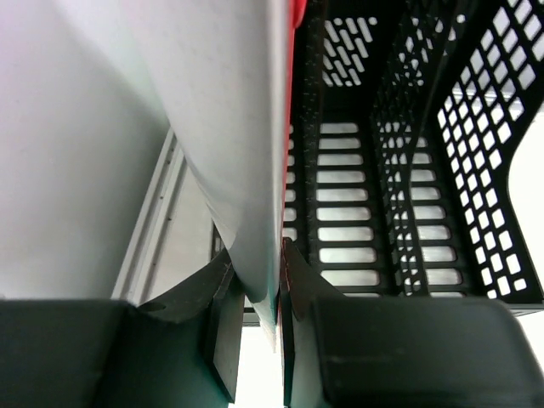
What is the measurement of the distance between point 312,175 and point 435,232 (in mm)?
147

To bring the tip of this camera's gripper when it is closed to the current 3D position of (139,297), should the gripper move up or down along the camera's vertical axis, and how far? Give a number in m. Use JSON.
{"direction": "down", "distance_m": 0.076}

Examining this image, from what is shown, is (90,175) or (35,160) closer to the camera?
(35,160)

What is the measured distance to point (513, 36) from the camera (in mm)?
284

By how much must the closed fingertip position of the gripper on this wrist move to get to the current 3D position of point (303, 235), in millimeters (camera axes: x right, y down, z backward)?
(38, 12, -208)

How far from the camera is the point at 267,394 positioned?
296mm

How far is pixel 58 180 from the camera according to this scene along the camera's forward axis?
330 millimetres

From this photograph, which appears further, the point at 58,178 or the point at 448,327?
the point at 58,178

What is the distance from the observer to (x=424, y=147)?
0.406m

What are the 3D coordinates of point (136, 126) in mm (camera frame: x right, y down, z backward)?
(-191, -114, -458)

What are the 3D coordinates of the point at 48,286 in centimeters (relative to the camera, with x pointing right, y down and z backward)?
(-22.2, 7.7, -32.2)

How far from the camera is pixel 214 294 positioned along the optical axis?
8.4 cm

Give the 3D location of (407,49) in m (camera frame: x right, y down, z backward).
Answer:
(0.134, -0.160, -0.332)

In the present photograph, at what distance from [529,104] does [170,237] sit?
14.18 inches

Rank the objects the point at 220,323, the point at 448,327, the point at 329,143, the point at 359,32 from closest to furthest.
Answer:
the point at 448,327 < the point at 220,323 < the point at 359,32 < the point at 329,143

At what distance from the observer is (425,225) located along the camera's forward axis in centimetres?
36.1

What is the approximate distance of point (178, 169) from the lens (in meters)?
0.439

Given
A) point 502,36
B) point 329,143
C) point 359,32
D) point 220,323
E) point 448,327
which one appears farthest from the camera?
point 329,143

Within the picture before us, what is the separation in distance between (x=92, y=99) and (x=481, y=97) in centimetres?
41.0

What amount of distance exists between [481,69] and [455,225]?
0.158 metres

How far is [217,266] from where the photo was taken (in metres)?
0.106

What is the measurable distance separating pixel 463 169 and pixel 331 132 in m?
0.159

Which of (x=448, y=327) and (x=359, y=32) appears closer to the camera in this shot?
(x=448, y=327)

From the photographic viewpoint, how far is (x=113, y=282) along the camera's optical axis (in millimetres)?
412

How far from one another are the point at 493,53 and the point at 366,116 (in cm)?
15.6

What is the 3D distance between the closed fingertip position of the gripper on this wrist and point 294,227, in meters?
0.215

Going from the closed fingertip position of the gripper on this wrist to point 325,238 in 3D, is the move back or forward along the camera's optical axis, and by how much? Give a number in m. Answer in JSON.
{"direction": "forward", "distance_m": 0.211}
